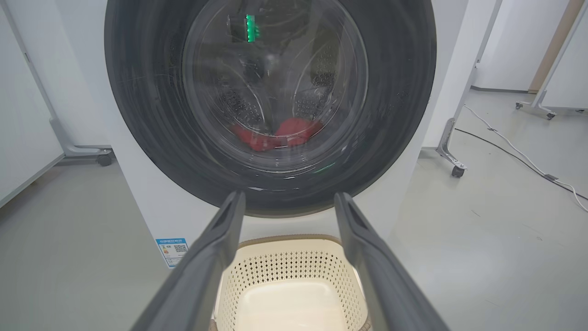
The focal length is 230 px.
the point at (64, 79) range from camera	79.0 cm
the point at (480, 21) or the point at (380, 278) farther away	the point at (480, 21)
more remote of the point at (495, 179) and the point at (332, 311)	the point at (495, 179)
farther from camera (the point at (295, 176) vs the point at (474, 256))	the point at (474, 256)
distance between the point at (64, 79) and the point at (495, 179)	186.3 cm
